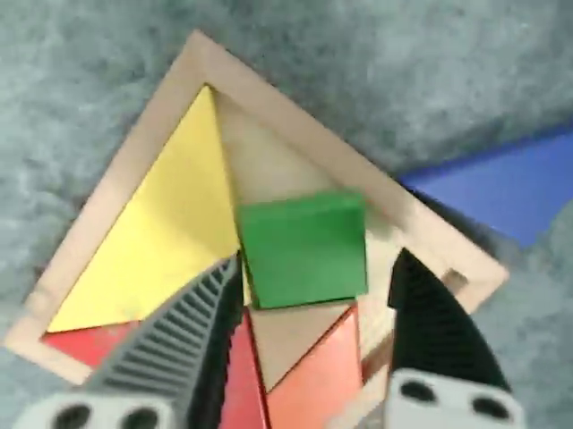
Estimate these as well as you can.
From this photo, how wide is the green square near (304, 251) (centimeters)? About 3.5 cm across.
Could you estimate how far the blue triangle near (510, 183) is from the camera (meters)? Close to 0.108 m.
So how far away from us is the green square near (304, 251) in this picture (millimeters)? Looks like 117 mm.
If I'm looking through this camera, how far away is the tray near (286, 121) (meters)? It's 0.103 m away.
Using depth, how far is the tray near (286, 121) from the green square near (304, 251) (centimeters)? Straight line: 3.8 cm.
